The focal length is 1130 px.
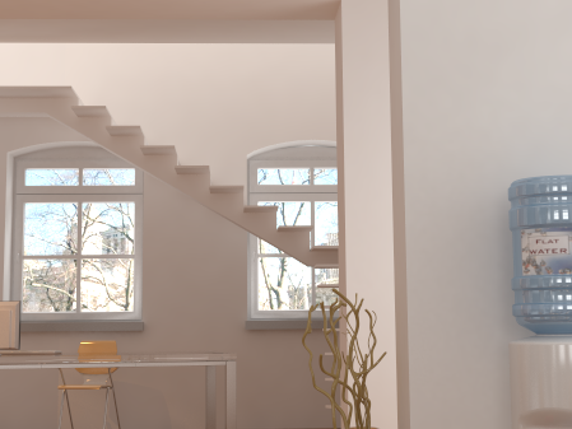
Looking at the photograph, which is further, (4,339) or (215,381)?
(215,381)

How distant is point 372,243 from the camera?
6.91 m

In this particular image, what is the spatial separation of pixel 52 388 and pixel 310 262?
2.70 meters

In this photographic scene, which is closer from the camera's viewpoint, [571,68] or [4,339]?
[571,68]

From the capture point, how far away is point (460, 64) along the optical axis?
453cm

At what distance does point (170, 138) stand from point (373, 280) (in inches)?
177

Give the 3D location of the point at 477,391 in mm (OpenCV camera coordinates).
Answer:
(739, 683, 4407)

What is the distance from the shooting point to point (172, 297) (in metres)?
10.8

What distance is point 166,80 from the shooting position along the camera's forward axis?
35.9ft

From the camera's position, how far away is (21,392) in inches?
418

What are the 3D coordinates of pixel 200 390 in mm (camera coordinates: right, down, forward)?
(-799, 1640, 10681)

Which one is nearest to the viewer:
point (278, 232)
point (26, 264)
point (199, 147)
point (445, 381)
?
point (445, 381)

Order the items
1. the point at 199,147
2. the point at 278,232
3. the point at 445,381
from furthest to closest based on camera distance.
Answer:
the point at 199,147 > the point at 278,232 > the point at 445,381

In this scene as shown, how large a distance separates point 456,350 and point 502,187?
2.19 ft

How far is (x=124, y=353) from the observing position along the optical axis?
30.0ft

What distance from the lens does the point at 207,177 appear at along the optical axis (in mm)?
10204

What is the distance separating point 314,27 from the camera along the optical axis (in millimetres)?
9260

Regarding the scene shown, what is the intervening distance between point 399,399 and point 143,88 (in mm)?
6825

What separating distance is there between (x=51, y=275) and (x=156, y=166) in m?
3.21

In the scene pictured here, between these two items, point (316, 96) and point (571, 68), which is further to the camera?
point (316, 96)

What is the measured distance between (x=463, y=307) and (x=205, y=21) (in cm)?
516

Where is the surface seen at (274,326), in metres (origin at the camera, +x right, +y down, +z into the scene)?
(-0.11, 1.05, 10.69)

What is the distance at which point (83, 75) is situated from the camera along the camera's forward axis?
1092 centimetres
